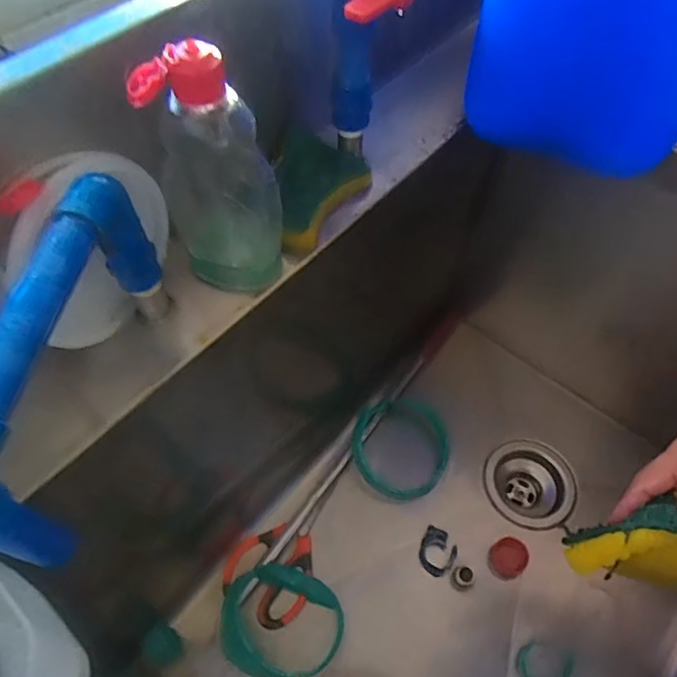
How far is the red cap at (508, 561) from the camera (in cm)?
64.4
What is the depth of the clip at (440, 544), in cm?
65.4
